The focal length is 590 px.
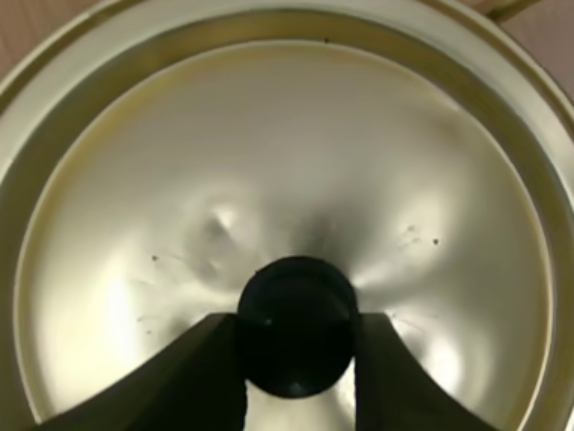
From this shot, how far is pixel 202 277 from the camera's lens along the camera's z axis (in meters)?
0.147

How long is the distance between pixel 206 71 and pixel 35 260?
62mm

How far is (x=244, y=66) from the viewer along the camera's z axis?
0.148m

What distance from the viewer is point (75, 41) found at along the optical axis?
0.468 feet

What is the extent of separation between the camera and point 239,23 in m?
0.144

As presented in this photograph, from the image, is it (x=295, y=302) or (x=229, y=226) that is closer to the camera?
(x=295, y=302)

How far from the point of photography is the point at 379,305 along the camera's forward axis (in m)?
0.142

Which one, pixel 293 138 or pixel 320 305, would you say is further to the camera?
pixel 293 138

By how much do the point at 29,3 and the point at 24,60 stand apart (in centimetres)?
8.2

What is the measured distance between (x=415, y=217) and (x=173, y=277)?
0.061 metres

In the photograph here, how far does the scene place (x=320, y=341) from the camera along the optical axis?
0.120m

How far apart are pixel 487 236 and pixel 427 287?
2.0 centimetres

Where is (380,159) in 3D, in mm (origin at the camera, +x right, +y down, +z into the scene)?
(23, -14, 143)

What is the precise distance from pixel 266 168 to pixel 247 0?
0.041m

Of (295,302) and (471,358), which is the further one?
(471,358)

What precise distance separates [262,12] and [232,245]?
0.188ft

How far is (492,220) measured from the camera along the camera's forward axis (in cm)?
14.2

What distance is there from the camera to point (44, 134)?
5.74 inches

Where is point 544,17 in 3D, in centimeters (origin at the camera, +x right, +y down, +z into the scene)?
(9.7, -7.5, 20.7)

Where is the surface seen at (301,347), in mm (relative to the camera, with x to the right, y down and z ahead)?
(3, 27, 121)

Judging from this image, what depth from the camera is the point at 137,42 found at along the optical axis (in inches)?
5.62
